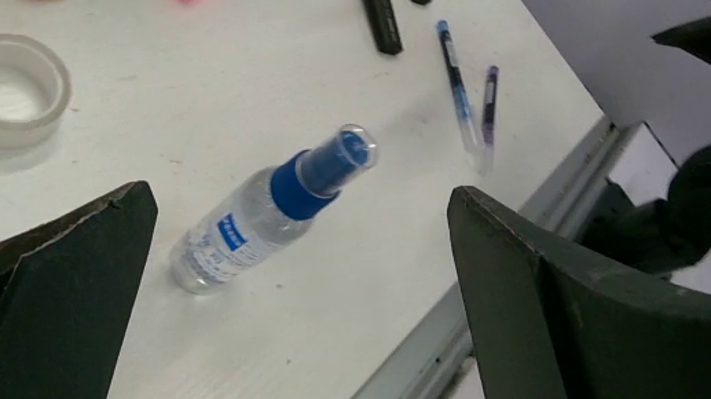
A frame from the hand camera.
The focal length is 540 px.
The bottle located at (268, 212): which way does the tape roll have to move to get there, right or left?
right
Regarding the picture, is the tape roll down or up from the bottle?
up
